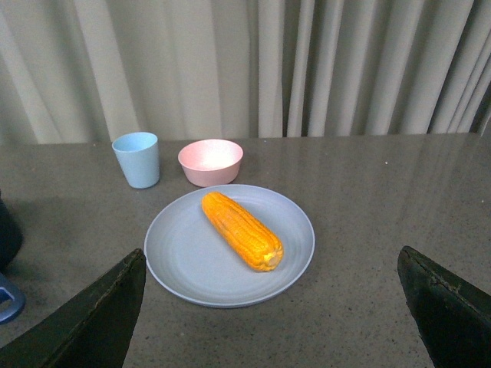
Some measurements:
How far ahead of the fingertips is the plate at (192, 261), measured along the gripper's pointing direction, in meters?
Looks like 0.222 m.
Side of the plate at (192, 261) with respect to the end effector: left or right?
Left, I think.
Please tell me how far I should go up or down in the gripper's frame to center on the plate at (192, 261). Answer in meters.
It's 0.214 m down.
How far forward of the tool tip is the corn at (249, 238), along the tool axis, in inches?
Around 8.7 in to go.
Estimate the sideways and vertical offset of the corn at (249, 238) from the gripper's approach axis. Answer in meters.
It's 0.004 m left and 0.173 m down.
